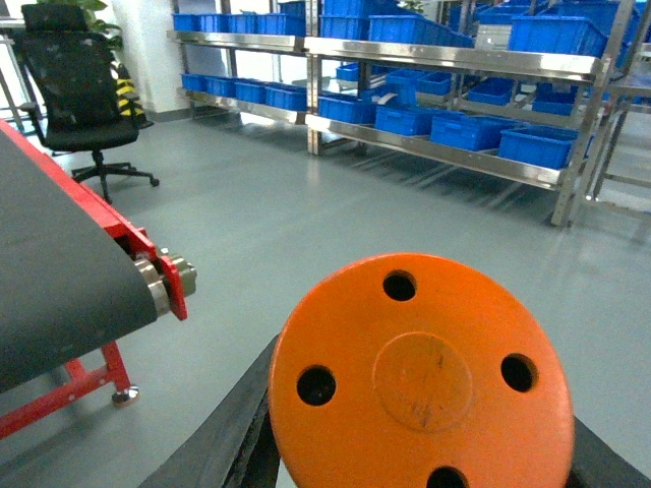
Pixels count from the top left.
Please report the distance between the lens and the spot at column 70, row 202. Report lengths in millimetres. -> The spot at column 70, row 202 sits about 692 mm away.
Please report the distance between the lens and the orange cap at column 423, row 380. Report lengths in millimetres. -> The orange cap at column 423, row 380 sits about 65 mm away.
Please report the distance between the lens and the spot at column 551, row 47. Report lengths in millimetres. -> The spot at column 551, row 47 sits about 1993 mm away.
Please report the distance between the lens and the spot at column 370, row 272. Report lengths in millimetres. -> The spot at column 370, row 272 sits about 70 mm away.
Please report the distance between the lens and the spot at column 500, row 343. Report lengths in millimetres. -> The spot at column 500, row 343 sits about 66 mm away.
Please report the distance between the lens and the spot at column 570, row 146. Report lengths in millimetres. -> The spot at column 570, row 146 sits about 2215 mm away.
